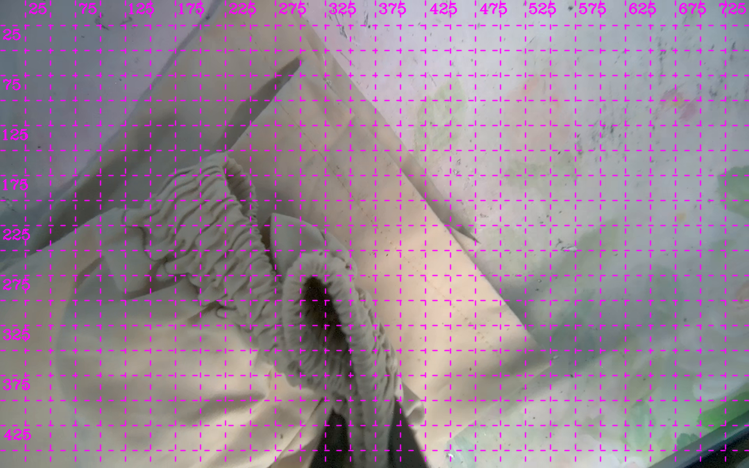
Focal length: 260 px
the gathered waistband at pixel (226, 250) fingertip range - 8.0 cm
